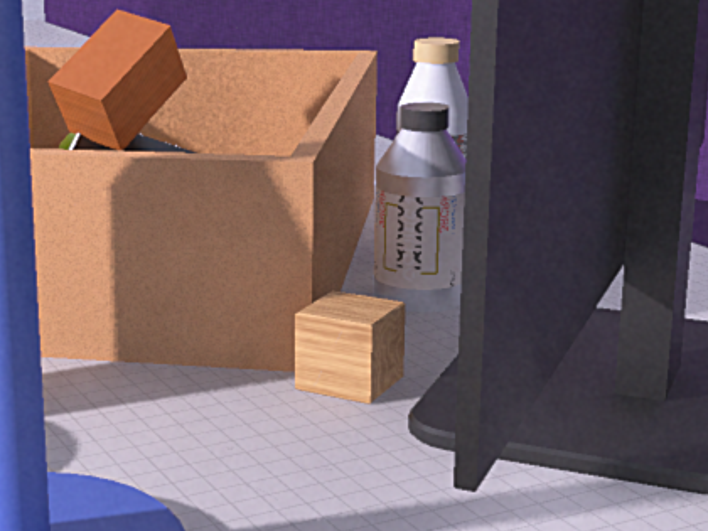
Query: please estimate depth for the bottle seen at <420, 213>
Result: 87.6 cm.
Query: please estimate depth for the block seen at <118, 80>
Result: 94.8 cm.
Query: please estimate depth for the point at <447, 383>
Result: 75.5 cm.
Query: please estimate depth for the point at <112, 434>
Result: 70.5 cm.
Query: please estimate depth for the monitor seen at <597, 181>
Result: 63.5 cm.
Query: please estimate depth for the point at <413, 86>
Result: 97.5 cm.
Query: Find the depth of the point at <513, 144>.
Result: 47.6 cm.
